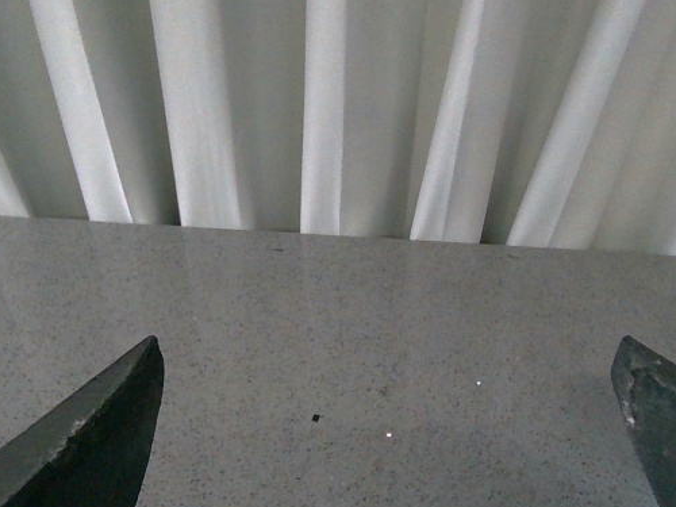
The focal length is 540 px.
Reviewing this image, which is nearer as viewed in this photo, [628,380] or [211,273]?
[628,380]

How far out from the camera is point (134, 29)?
0.56 meters

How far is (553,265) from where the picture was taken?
0.62 meters

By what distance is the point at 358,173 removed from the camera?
0.62 metres

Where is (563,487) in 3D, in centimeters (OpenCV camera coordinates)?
(16.0, 16.6, 38.5)

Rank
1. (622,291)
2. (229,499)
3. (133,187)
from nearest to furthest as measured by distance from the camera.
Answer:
(229,499) → (622,291) → (133,187)

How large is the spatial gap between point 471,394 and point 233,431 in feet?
0.65

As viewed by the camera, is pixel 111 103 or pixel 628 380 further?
pixel 111 103

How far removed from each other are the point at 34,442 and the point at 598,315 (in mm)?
570

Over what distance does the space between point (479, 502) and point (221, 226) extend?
435 mm

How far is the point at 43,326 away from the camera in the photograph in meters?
0.51

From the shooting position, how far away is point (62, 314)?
1.733 ft

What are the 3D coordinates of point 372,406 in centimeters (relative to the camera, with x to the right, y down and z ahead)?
(2.8, 12.4, 44.2)

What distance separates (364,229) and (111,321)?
1.010 feet

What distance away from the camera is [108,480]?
0.259ft

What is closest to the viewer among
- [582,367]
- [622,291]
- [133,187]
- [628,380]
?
[628,380]

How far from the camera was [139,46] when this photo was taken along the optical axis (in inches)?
22.55

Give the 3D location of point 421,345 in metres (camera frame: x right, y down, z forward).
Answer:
(0.077, 0.085, 0.505)

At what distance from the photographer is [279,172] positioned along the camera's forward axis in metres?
0.66

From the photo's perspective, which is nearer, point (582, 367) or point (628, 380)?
point (628, 380)

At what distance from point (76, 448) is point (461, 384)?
1.404 feet

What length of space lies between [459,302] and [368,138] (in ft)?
0.67

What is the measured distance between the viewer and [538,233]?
64.6 cm
